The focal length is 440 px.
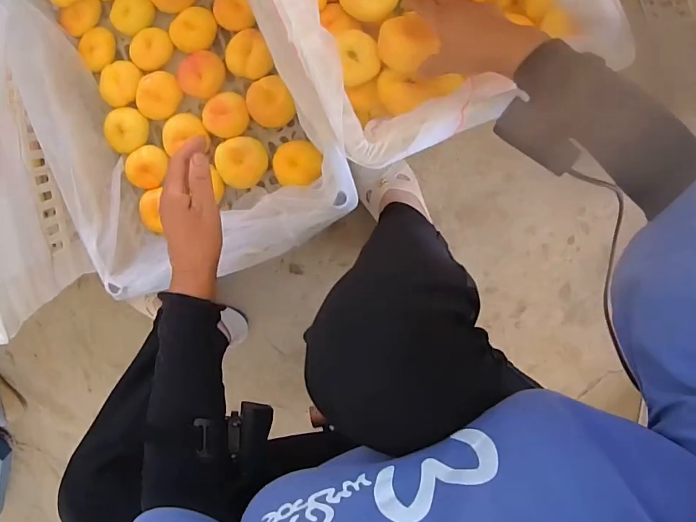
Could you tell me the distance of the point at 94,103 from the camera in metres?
0.586

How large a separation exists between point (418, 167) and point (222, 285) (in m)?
0.388

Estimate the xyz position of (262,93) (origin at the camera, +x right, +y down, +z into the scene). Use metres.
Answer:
(-0.117, -0.231, 0.574)

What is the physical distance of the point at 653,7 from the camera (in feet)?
1.946

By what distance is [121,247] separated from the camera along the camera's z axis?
0.551 meters

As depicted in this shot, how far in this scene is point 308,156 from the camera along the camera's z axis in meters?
0.595

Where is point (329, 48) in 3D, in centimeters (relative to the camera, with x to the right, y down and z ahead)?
(-1.4, -18.6, 36.0)

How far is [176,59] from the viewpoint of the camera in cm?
57.3

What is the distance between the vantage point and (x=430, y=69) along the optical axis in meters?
0.421

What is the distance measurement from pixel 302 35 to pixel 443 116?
0.145 metres

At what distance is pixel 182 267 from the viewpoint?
37.2 centimetres

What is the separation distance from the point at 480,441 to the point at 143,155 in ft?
1.861

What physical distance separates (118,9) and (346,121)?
1.456ft

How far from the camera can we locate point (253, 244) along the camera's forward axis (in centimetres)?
53.4

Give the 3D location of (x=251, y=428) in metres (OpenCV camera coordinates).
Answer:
(-0.086, 0.158, 0.386)

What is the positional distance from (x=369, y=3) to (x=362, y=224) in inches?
13.53

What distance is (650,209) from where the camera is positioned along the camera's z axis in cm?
29.0
